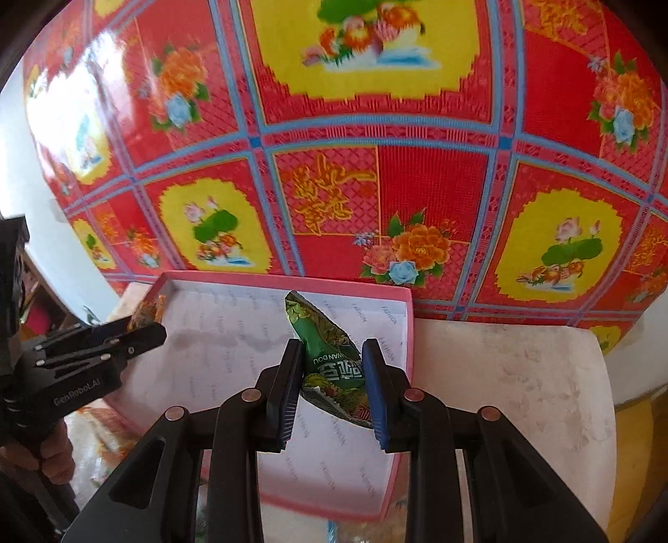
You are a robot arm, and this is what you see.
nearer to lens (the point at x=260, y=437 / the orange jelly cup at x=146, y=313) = the point at x=260, y=437
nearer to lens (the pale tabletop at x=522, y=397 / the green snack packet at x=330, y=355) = the green snack packet
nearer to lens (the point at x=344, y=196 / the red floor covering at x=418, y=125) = the red floor covering at x=418, y=125
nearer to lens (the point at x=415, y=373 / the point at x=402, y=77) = the point at x=402, y=77
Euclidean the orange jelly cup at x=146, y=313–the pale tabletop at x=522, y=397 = 307 mm
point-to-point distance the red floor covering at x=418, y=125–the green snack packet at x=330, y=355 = 124 mm
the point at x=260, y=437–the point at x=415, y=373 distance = 149 mm
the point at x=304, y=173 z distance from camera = 151 mm
